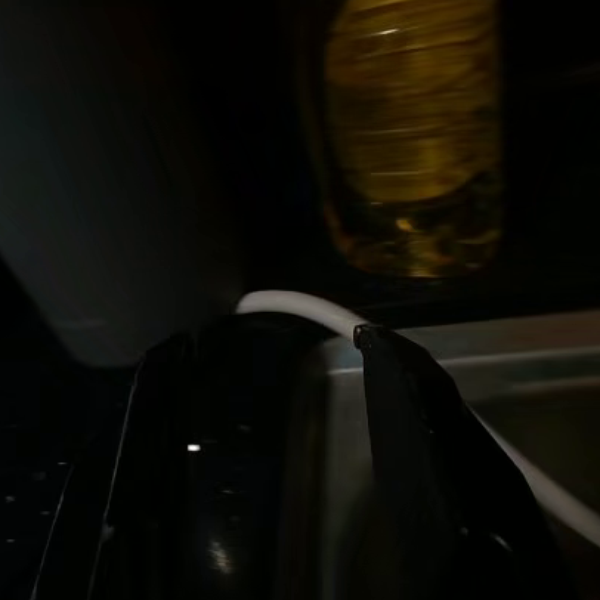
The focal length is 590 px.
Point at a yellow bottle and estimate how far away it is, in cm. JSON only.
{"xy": [411, 53], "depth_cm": 23.8}
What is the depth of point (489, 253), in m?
0.272
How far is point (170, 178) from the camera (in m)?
0.246
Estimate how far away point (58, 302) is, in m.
0.267
